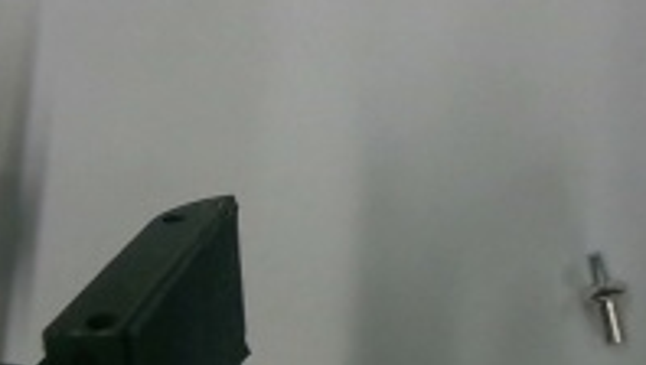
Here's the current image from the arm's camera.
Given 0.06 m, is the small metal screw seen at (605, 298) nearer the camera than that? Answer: no
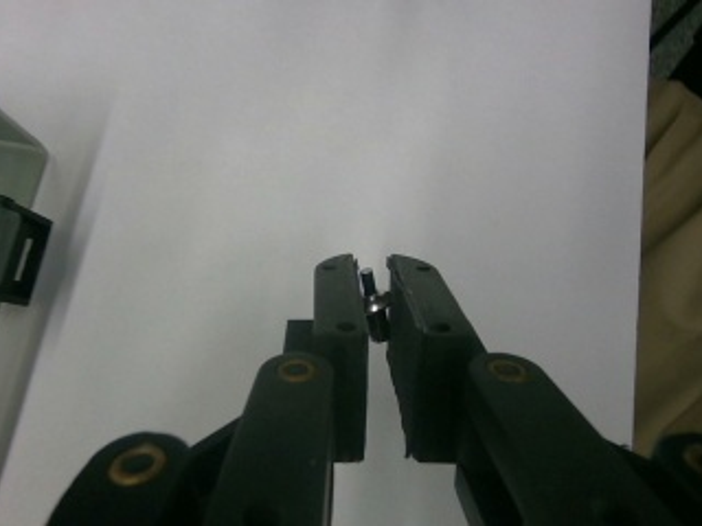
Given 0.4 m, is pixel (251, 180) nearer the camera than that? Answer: yes
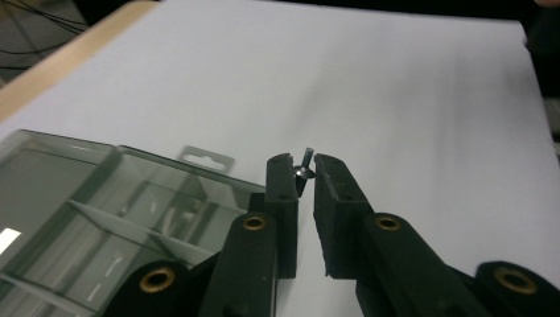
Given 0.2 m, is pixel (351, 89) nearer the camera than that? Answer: no
